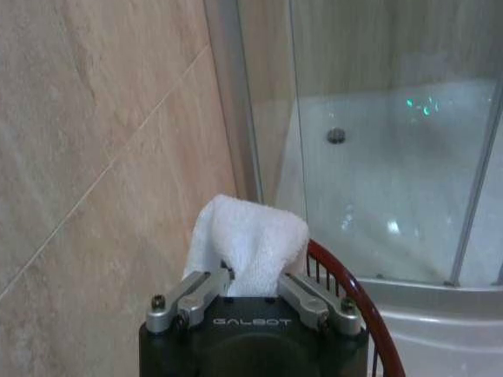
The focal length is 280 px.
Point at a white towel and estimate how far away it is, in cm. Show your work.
Position in the image: (261, 240)
Endpoints: (193, 237), (304, 265)
Span in the image = √((304 − 193)² + (265 − 237)²) = 114 px
True span ≈ 7.3 cm
Depth = focal length × true span / span in the image = 280 × 7.3 / 114 = 17.9 cm
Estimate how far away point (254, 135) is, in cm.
49.2
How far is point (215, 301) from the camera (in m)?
0.142
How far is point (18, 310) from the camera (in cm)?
17.1
